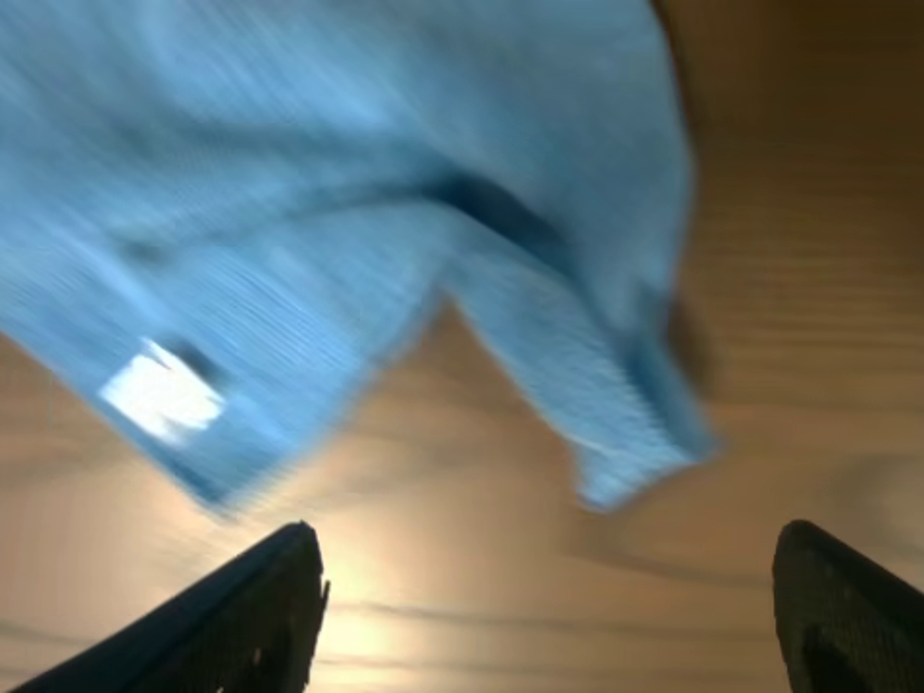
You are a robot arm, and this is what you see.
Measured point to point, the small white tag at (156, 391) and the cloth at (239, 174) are 8 centimetres apart.
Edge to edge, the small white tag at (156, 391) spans 3 centimetres.
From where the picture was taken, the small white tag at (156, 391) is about 20 centimetres away.
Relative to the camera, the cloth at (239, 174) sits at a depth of 17 centimetres.
